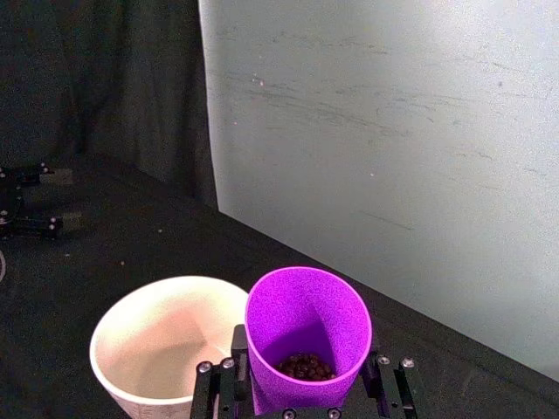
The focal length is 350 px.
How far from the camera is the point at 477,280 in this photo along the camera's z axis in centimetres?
66.7

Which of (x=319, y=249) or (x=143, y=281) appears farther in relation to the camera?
(x=319, y=249)

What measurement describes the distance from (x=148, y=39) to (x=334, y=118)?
48.2 centimetres

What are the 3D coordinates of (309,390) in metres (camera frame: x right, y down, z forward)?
(0.011, 0.065, 0.123)

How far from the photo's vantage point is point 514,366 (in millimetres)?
358

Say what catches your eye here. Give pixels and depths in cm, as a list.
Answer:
- cup (308,324): 16.9 cm
- bowl (165,340): 33.0 cm

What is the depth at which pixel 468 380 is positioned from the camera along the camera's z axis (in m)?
0.341

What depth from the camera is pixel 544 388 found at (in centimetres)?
33.9

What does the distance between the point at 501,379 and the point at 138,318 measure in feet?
1.182

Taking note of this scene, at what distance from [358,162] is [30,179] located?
583 mm

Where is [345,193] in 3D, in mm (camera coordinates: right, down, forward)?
(153, -38, 792)

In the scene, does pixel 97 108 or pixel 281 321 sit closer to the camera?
pixel 281 321

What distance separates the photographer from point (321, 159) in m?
0.802

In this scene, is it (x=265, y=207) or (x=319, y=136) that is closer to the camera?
(x=319, y=136)

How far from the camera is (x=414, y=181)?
0.681m

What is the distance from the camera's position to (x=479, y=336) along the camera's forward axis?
702 millimetres

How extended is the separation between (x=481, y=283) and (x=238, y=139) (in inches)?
26.62

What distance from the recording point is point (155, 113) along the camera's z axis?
89.3 cm
